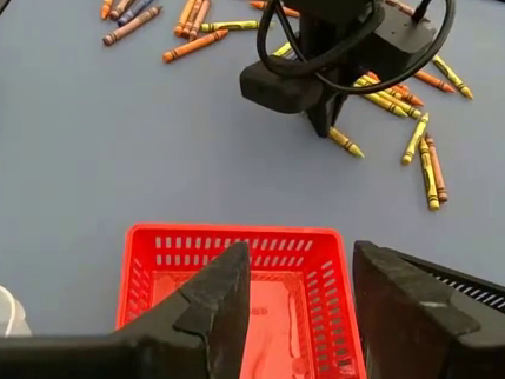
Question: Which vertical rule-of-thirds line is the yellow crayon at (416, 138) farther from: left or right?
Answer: Left.

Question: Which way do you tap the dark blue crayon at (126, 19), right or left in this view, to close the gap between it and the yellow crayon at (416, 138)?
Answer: Right.

